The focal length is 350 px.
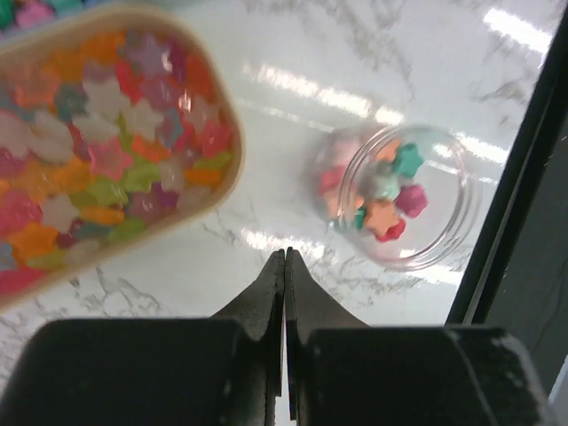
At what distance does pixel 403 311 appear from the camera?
0.283m

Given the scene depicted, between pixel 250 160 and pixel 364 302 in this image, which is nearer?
pixel 250 160

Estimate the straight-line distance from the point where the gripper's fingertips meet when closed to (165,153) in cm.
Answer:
9.3

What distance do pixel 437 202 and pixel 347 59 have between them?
0.127m

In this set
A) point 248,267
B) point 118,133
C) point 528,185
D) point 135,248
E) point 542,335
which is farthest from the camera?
point 542,335

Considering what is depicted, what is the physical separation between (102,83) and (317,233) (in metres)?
0.157

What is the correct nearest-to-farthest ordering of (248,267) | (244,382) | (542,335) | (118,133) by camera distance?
(244,382) < (118,133) < (248,267) < (542,335)

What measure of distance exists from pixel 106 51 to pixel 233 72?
0.069 meters

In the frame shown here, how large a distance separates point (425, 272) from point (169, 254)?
19.7cm

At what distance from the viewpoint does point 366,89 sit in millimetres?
233

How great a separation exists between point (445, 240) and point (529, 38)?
0.163 meters

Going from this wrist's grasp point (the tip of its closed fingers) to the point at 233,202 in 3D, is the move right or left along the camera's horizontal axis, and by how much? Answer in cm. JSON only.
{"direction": "left", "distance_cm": 3.4}

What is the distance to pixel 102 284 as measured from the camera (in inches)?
8.53

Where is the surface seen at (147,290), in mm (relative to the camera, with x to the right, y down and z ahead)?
(-92, 50, 225)

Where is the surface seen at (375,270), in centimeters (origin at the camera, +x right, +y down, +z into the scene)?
(6.7, 4.3, 26.7)

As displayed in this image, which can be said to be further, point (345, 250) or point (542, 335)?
point (542, 335)

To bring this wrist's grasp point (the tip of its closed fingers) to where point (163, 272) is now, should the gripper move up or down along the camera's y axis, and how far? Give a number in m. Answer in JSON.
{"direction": "down", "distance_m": 0.020}

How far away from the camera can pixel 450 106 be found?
25.2cm

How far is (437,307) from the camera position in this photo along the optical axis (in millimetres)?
292

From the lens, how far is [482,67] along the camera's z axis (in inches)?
9.92

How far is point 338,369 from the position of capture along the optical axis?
0.031 meters

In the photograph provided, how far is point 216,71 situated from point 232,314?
0.169 m

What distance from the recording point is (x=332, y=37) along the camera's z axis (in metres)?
0.219

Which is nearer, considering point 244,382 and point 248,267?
point 244,382

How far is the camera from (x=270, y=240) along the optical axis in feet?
0.785

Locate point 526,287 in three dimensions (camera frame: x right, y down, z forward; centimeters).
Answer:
(21.4, 6.7, 31.0)

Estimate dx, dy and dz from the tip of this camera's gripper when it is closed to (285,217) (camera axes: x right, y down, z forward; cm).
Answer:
(-0.1, -1.6, 8.9)
